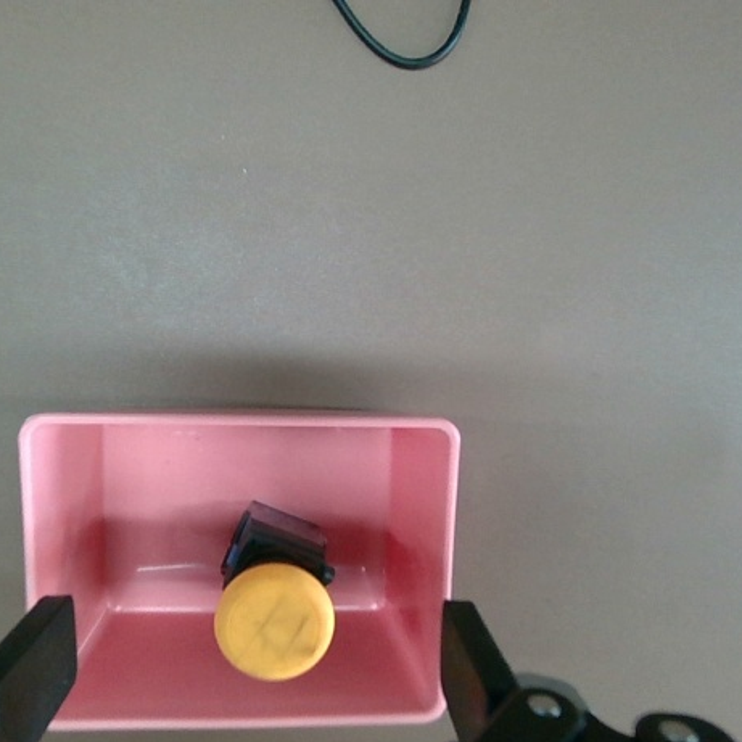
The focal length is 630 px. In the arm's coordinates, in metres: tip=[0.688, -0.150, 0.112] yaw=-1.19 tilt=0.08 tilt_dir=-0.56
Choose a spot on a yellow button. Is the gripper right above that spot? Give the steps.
Yellow button: at (274, 615)
Spot straight below the gripper: (262, 532)
Error right in the image ≈ 0.003 m
Error up in the image ≈ -0.016 m
Image right, in the arm's axes = (cos(yaw), sin(yaw)) = (cos(-1.19), sin(-1.19)) = (0.372, -0.928)
Image up, in the arm's axes = (-sin(yaw), cos(yaw)) = (0.928, 0.372)
Move = error right × image right + error up × image up = 0.003 × (0.372, -0.928) + (-0.016) × (0.928, 0.372) = (-0.014, -0.009) m
New position = tip + move = (0.688, -0.150) + (-0.014, -0.009) = (0.674, -0.159) m
Length of the move = √((-0.014)² + (-0.009)²) = 0.017 m
Lined up (within 0.02 m)? 0.017 < 0.02, so yes
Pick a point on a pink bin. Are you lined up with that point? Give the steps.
Pink bin: at (134, 498)
Spot straight below the gripper: (262, 532)
Error right in the image ≈ -0.056 m
Error up in the image ≈ 0.004 m
Image right, in the arm's axes = (cos(yaw), sin(yaw)) = (cos(-1.19), sin(-1.19)) = (0.372, -0.928)
Image up, in the arm's axes = (-sin(yaw), cos(yaw)) = (0.928, 0.372)
Move = error right × image right + error up × image up = -0.056 × (0.372, -0.928) + 0.004 × (0.928, 0.372) = (-0.017, 0.053) m
New position = tip + move = (0.688, -0.150) + (-0.017, 0.053) = (0.671, -0.097) m
Length of the move = √((-0.017)² + 0.053²) = 0.056 m
Lined up (within 0.02 m)? 0.056 ≥ 0.02, so no
